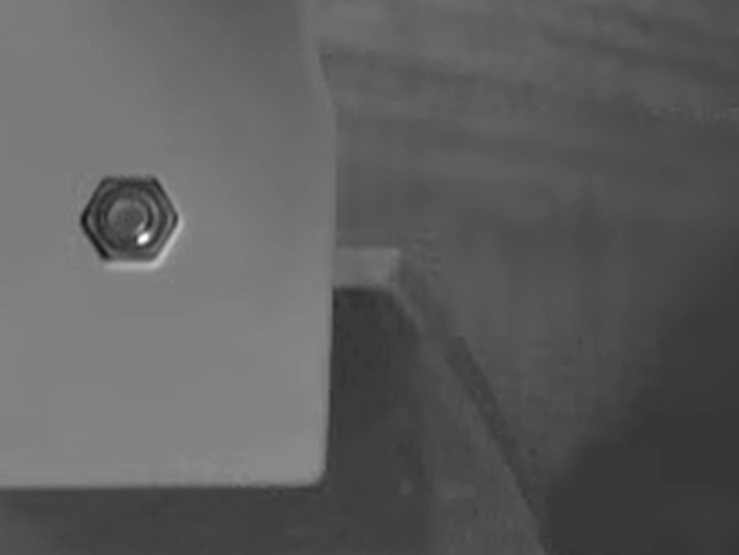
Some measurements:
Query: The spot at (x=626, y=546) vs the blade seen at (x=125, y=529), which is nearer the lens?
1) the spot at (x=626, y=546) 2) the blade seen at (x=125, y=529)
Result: 2) the blade seen at (x=125, y=529)
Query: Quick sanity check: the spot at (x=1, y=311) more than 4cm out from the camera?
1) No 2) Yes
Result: 2) Yes
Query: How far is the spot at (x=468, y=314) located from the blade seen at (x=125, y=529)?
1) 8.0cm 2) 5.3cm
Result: 1) 8.0cm
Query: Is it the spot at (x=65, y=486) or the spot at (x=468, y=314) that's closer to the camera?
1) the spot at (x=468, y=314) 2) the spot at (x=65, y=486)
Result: 2) the spot at (x=65, y=486)
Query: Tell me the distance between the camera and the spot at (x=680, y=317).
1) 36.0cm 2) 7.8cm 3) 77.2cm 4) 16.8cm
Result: 4) 16.8cm
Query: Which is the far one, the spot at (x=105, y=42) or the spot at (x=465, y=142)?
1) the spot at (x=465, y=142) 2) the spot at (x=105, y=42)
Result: 1) the spot at (x=465, y=142)
